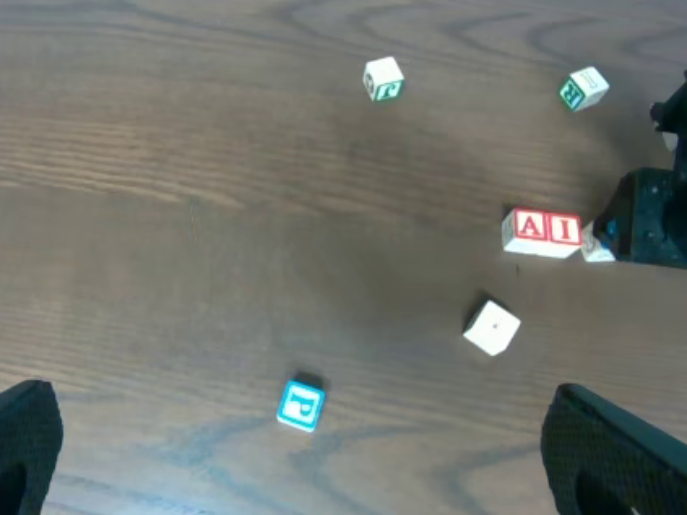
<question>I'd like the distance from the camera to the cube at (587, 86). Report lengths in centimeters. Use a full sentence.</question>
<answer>The cube at (587, 86) is at a depth of 53.1 centimeters.</answer>
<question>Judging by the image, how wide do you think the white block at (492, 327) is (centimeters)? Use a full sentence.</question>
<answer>The physical width of the white block at (492, 327) comes out to 3.3 centimeters.</answer>
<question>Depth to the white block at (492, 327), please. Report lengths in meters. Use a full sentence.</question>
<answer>In this image, the depth of the white block at (492, 327) is roughly 0.431 meters.</answer>
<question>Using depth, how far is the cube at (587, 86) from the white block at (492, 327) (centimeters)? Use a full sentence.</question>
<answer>The estimated distance from the white block at (492, 327) to the cube at (587, 86) is 27.9 centimeters.</answer>
